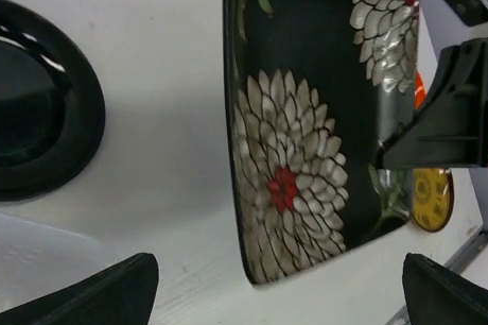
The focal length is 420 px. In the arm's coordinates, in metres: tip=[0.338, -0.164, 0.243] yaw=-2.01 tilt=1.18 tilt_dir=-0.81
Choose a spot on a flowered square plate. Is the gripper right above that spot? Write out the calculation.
Flowered square plate: at (320, 30)
Going straight down, the gripper lands at: (89, 274)
Gap right in the picture ≈ 0.065 m
Gap up in the picture ≈ 0.140 m
Picture right, in the arm's axes = (cos(yaw), sin(yaw)) = (cos(-2.01), sin(-2.01)) = (-0.425, -0.905)
Picture up, in the arm's axes = (-sin(yaw), cos(yaw)) = (0.905, -0.425)
Move = gap right * picture right + gap up * picture up = 0.065 * (-0.425, -0.905) + 0.140 * (0.905, -0.425) = (0.099, -0.118) m
New position = tip + move = (0.338, -0.164) + (0.099, -0.118) = (0.437, -0.282) m
Distance to move = sqrt(0.099^2 + (-0.118)^2) = 0.154 m
Lined up (within 0.02 m)? 0.154 >= 0.02, so no
